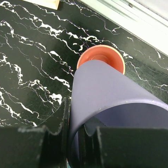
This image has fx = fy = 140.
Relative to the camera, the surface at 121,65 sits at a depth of 0.25 metres.
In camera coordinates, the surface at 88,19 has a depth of 0.36 metres.
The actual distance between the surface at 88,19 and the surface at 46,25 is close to 0.12 metres.
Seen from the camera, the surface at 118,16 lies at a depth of 0.35 metres.
